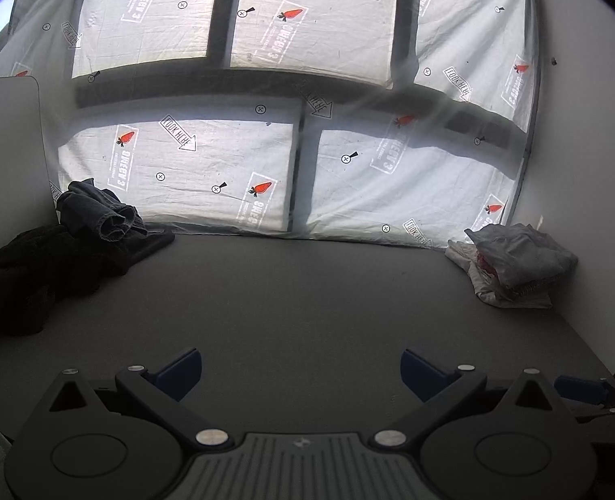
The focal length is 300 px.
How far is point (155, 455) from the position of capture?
46 mm

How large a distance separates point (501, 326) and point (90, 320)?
0.966 m

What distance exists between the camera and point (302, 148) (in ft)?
2.805

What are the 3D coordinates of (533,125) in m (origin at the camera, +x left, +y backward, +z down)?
(-0.864, -0.845, -0.503)

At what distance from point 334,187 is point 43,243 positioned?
2.636ft

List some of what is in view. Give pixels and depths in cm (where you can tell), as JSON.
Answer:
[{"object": "white panel", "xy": [6, 146]}, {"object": "white wall", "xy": [585, 146]}, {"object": "printed white sheet", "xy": [221, 166], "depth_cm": 86.4}, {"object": "grey table", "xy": [302, 300], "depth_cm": 65.9}]

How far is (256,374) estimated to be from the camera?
45.3cm

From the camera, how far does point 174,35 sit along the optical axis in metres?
0.656

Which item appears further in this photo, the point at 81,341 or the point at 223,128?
the point at 223,128

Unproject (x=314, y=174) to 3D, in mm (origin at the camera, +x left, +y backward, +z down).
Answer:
(-21, -893, -229)

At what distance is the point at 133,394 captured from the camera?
0.071 metres

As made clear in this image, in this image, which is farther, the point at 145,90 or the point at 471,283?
the point at 471,283

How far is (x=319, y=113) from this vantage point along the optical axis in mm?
810

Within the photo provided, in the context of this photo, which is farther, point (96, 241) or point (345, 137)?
point (345, 137)

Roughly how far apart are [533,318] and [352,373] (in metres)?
0.642

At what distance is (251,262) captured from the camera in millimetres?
790

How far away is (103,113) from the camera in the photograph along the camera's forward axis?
0.716m

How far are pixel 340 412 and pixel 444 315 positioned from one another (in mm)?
400
